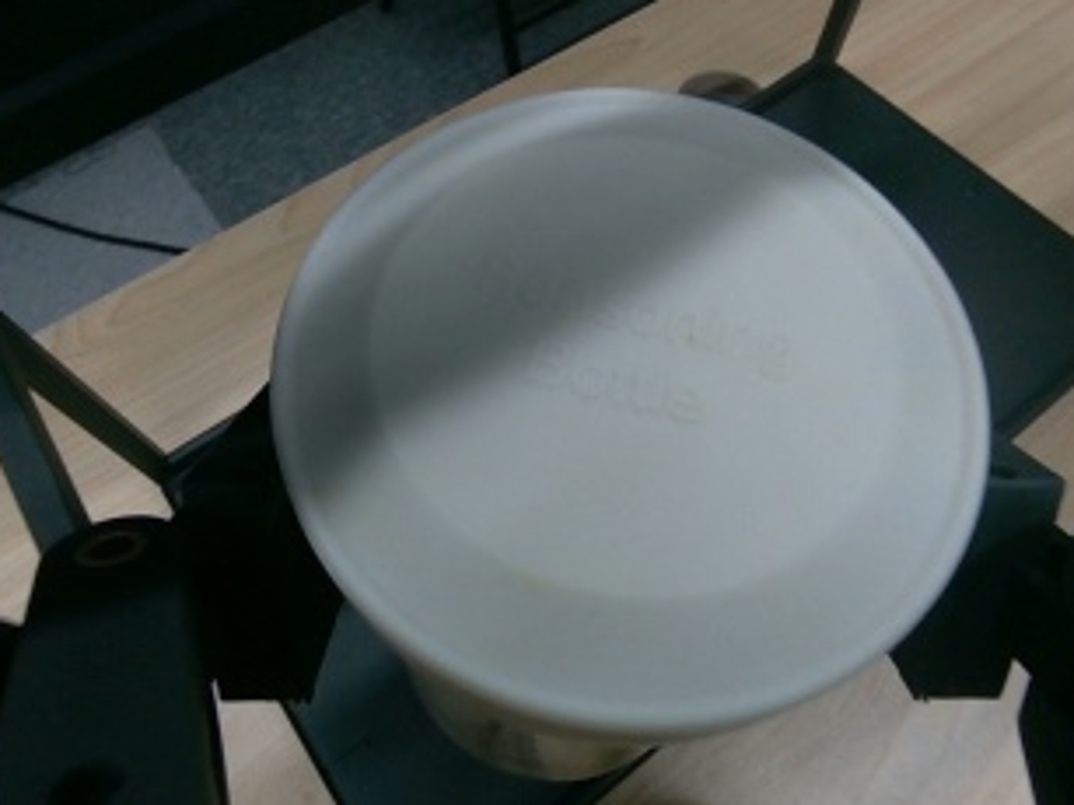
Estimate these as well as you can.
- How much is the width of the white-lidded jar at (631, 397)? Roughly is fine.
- ~7 cm.
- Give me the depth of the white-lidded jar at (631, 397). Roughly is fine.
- ~7 cm.
